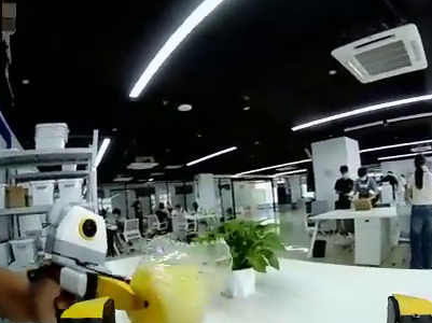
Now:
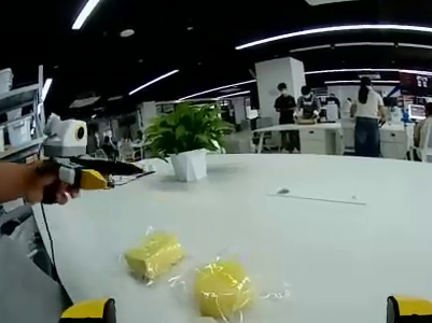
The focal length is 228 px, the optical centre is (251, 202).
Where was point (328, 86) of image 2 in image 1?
[381, 162]
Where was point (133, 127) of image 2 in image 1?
[189, 197]
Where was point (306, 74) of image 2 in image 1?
[361, 153]
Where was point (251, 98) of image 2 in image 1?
[307, 177]
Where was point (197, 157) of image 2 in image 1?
[246, 277]
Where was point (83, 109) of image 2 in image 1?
[140, 171]
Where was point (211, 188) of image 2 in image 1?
[258, 314]
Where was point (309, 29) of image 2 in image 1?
[362, 107]
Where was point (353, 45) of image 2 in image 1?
[405, 119]
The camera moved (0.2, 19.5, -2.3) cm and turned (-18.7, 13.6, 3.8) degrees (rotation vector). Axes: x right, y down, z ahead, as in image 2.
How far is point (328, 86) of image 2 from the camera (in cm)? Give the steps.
Match in image 1: (381, 162)
Lens distortion: too large to triangulate
Estimated depth ≈ 519.2 cm
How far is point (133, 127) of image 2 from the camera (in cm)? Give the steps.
Match in image 1: (189, 197)
Lens distortion: too large to triangulate
Estimated depth ≈ 537.3 cm
